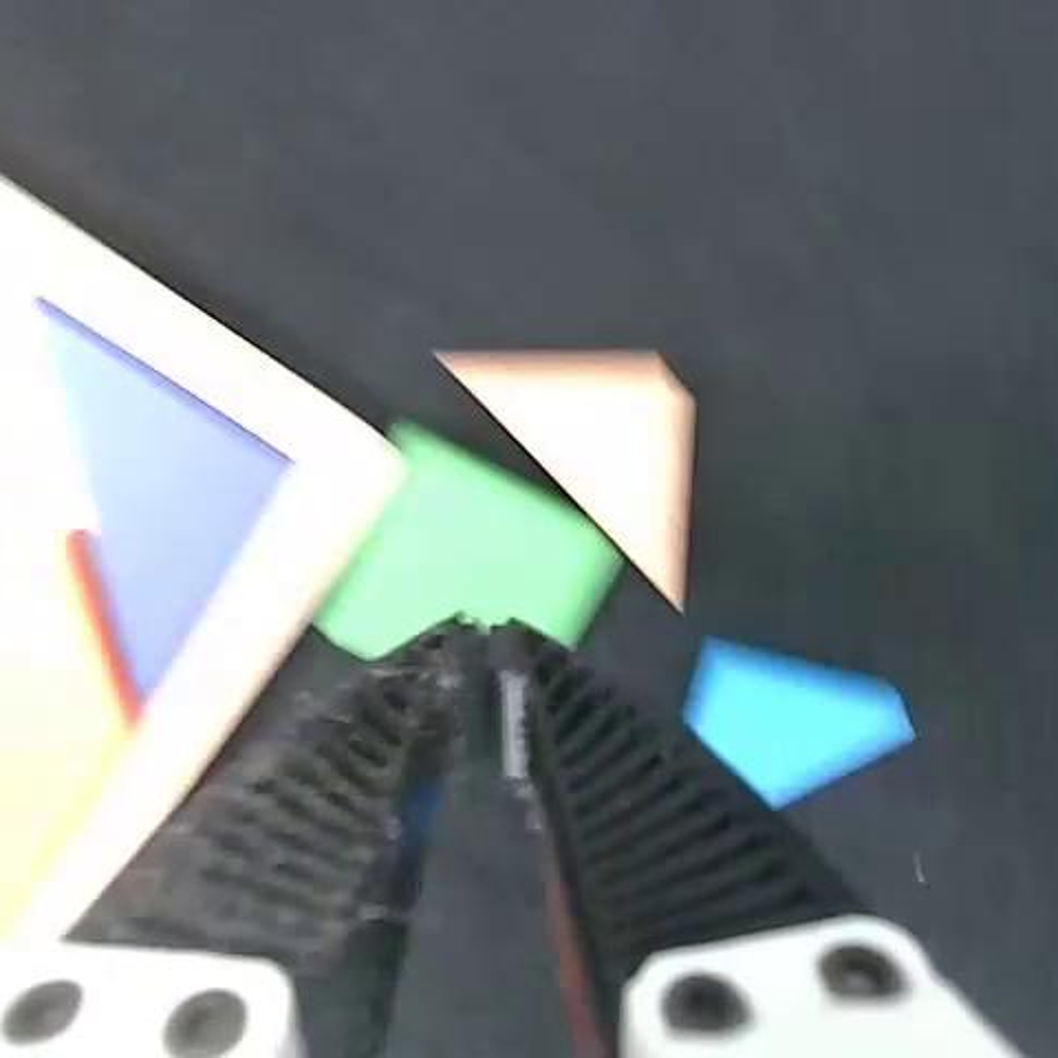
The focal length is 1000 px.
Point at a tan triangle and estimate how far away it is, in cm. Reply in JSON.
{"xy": [600, 450], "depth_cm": 15.9}
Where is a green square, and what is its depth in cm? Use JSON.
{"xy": [466, 563], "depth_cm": 16.0}
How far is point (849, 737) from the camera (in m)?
0.171
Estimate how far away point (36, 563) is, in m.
0.160
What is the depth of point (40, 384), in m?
0.154
